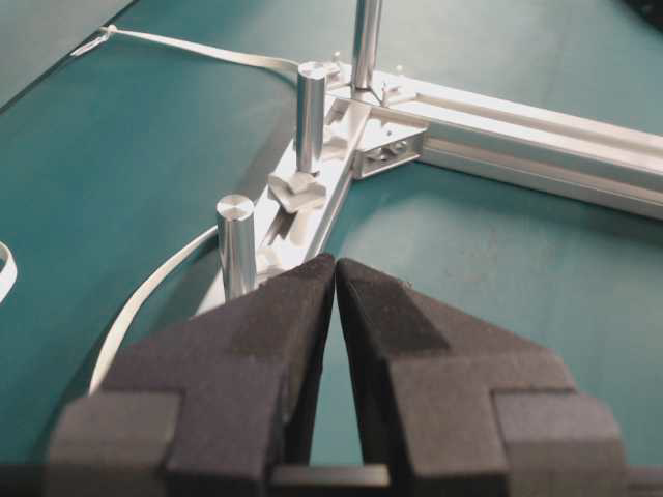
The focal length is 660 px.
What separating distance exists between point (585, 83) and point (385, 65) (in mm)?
129

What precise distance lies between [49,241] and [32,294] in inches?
1.23

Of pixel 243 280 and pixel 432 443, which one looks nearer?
pixel 432 443

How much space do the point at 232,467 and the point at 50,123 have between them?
0.329 m

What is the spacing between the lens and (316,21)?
18.00 inches

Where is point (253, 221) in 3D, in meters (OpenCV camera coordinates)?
(-0.021, -0.008, 0.212)

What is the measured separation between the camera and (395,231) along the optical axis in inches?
12.74

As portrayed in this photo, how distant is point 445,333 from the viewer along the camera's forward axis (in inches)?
4.01

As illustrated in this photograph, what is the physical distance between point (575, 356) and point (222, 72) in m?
0.262

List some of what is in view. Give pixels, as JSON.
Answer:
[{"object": "flat white cable", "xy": [141, 293]}]

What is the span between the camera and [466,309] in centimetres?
29.4

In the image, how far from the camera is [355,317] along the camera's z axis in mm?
129

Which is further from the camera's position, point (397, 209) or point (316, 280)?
point (397, 209)

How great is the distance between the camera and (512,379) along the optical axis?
0.087 meters

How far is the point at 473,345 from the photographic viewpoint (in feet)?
0.318

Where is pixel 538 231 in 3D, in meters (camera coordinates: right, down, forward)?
(0.109, -0.007, 0.329)

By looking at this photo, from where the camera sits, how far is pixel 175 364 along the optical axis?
0.090m

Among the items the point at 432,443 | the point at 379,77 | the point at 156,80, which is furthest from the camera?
the point at 156,80
